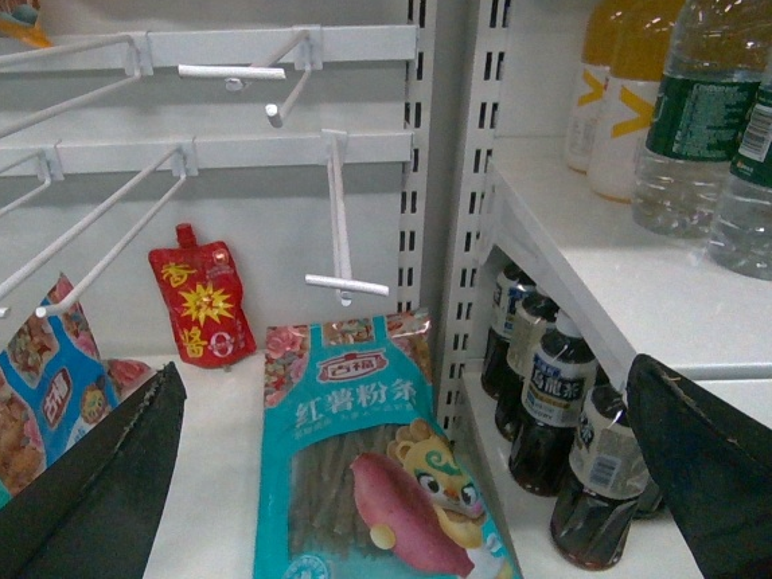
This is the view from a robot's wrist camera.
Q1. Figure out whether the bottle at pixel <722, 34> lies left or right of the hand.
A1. The bottle at pixel <722, 34> is positioned to the gripper's right.

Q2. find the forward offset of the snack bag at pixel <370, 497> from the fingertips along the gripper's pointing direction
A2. The approach-axis offset between the TCP and the snack bag at pixel <370, 497> is 20.2 cm.

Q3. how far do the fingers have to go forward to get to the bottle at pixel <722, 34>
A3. Moving straight along its axis, the tool tip reaches the level of the bottle at pixel <722, 34> after 28.8 cm.

